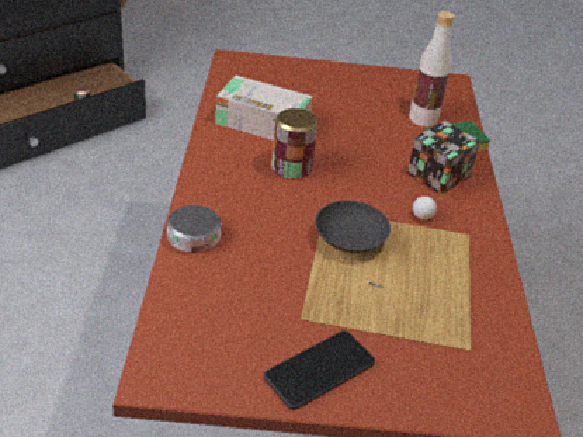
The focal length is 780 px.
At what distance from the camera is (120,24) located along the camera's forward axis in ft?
8.449

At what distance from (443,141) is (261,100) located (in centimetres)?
35.1

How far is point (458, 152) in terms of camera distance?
4.467 feet

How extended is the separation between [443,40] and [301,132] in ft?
1.177

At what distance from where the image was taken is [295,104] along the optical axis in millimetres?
1476

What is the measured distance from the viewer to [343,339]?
1.110 meters

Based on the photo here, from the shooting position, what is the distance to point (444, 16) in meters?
1.444

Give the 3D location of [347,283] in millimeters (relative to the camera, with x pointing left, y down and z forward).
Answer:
(-87, 99, 1206)

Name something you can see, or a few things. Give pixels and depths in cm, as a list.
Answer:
- bottle (433,75): 149.9 cm
- box (256,106): 146.1 cm
- phone (319,370): 106.5 cm

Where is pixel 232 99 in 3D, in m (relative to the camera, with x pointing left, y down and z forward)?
(0.112, -0.226, 1.473)

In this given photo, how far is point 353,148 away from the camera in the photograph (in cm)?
149.2

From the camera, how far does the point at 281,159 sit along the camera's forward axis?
1375mm

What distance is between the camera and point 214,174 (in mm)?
1392

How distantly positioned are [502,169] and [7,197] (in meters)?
1.577

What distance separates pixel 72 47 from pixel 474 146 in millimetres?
1561
